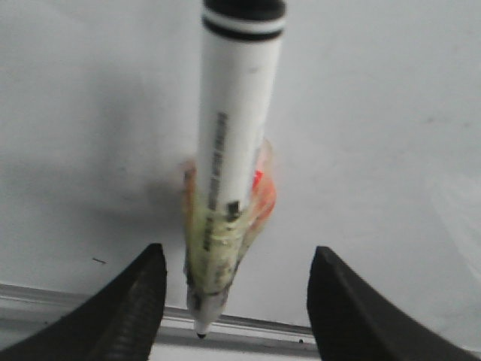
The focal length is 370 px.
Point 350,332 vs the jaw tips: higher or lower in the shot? Lower
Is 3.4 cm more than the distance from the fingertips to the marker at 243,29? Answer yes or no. No
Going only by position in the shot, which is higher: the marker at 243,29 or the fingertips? The marker at 243,29
